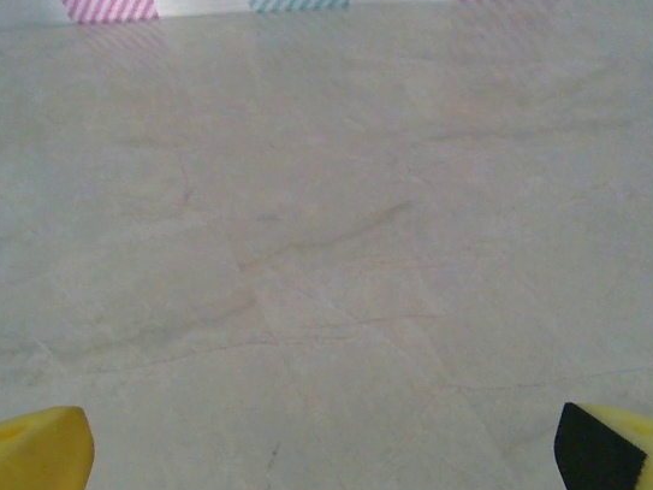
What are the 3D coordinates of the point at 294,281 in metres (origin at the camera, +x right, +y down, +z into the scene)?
(-0.015, 0.017, 0.222)

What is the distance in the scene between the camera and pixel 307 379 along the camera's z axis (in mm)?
189

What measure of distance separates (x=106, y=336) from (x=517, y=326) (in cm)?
18.0

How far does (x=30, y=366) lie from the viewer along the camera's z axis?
203 mm

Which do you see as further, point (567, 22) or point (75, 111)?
point (567, 22)

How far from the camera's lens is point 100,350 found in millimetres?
206

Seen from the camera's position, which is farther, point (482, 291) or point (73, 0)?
point (73, 0)

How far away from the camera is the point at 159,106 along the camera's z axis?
1.090 feet

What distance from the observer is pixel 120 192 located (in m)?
0.275

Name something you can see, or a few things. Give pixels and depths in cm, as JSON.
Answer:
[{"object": "tabletop", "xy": [322, 261], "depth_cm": 22.9}]

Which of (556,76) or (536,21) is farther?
(536,21)

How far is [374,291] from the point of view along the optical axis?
0.703ft

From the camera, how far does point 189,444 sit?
176 mm

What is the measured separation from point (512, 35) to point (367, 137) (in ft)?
0.528

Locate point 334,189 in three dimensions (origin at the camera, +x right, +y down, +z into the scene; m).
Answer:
(0.005, -0.030, 0.261)

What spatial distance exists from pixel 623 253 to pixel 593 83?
0.471 ft

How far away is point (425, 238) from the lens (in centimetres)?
23.3

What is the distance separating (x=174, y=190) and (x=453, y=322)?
17.1cm
